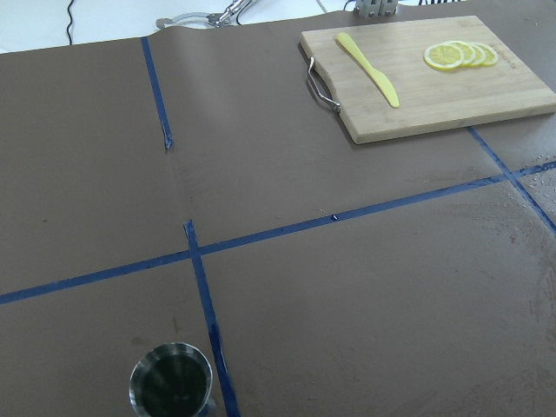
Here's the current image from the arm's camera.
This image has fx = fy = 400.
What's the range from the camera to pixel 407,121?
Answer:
53.2 cm.
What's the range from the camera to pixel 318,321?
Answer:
38.5 cm.
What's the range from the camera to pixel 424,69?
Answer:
60.1 cm.
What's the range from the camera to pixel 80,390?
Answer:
33.6 cm.
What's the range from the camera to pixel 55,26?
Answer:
80.8 cm.
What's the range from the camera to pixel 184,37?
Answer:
63.0 cm.
